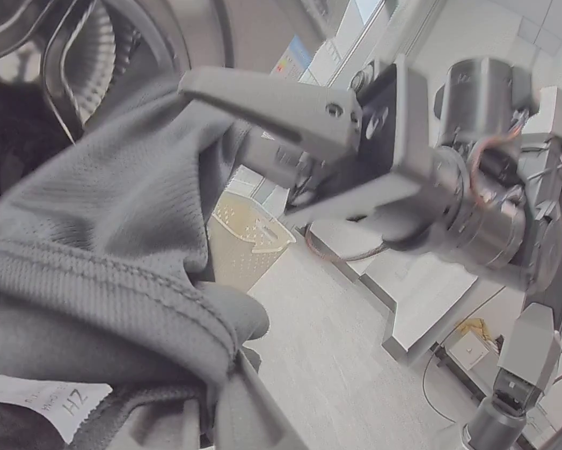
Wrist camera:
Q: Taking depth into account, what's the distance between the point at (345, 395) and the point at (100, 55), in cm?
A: 134.2
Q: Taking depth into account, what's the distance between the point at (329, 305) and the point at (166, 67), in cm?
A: 166.5
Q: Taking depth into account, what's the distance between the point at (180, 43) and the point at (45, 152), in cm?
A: 27.3
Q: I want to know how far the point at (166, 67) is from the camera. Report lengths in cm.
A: 22.9
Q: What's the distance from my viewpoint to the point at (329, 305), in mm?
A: 1711
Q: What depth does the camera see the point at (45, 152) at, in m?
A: 0.304
